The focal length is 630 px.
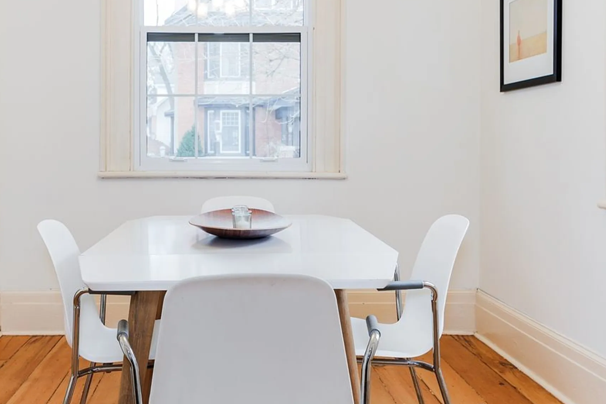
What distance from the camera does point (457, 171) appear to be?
148 inches

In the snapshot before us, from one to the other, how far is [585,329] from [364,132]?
1509 millimetres

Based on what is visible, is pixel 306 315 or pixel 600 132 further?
pixel 600 132

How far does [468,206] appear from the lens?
3.79 meters

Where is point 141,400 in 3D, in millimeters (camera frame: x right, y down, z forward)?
(-380, 455, 1447)

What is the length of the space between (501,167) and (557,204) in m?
0.57

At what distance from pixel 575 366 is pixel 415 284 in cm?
137

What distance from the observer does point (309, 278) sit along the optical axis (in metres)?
1.22

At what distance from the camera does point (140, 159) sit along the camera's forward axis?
3.58 meters

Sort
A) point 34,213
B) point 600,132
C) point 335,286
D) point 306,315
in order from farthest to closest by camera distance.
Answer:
point 34,213 → point 600,132 → point 335,286 → point 306,315

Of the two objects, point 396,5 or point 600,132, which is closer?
point 600,132

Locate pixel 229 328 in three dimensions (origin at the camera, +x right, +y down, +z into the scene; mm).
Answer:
(-147, 240, 1217)

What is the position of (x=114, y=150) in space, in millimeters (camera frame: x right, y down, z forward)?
(-1104, -300, 3507)

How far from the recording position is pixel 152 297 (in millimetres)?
1683

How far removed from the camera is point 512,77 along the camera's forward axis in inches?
131

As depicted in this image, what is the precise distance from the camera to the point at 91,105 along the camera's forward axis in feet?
11.3

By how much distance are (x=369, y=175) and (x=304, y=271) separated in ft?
7.05

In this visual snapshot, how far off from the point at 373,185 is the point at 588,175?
124 cm

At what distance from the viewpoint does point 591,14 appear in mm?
2648

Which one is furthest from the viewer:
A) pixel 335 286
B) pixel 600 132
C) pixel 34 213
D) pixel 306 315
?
pixel 34 213

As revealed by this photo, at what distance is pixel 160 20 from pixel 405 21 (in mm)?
1427

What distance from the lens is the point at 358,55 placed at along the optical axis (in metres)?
3.63
